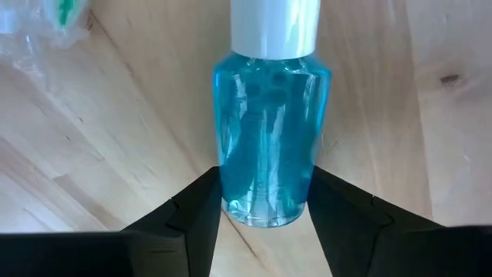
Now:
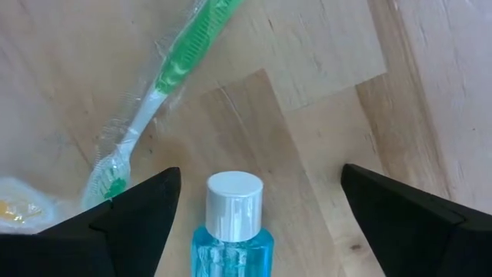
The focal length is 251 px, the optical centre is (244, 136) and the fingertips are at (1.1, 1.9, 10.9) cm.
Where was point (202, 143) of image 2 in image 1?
out of view
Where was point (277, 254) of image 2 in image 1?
[331, 94]
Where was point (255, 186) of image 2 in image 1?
out of view
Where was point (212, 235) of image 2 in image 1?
[243, 54]
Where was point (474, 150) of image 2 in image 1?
out of view
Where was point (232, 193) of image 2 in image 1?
out of view
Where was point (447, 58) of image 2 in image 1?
out of view
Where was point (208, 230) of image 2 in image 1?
[237, 51]
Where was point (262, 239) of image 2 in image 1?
[317, 64]
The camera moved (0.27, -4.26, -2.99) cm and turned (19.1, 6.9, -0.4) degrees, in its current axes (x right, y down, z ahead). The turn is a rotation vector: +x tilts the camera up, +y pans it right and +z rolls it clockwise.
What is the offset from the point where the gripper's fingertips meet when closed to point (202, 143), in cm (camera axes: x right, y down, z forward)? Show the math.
Same point in image 1: out of view, so can't triangulate
Depth ≈ 10.7 cm
Right of the camera = (x − centre x) × depth / focal length = (202 − 244) × 10.7 / 251 = -1.8 cm
Down from the camera = (y − centre y) × depth / focal length = (143 − 136) × 10.7 / 251 = 0.3 cm
Offset = (right, down, depth) − fingertips = (-1.8, 0.3, 10.7) − (1.1, 1.9, 10.9) = (-2.9, -1.6, -0.2) cm
Between the fingers? maybe
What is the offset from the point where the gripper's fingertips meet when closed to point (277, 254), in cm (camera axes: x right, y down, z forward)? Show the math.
Same point in image 1: (331, 94)
Lens distortion: small
With the camera's turn undone = (331, 94) rotated by (-19.1, -6.9, 0.4) degrees = (298, 179)
Disparity in y = 179 − 254 = -75 px
Pixels from centre = 179 − 136 = 43 px
Depth = (focal length × move down − pixels from centre × move ahead) / disparity = (251 × (-4.26) − 43 × (-2.99)) / (-75) = (-1069.26 − (-128.57)) / (-75) = -940.69 / (-75) = 12.5 cm
Right of the camera = (x − centre x) × depth / focal length = (277 − 244) × 12.5 / 251 = 1.6 cm
Down from the camera = (y − centre y) × depth / focal length = (254 − 136) × 12.5 / 251 = 5.9 cm
Offset = (right, down, depth) − fingertips = (1.6, 5.9, 12.5) − (1.1, 1.9, 10.9) = (0.5, 4.0, 1.6) cm
Between the fingers? no
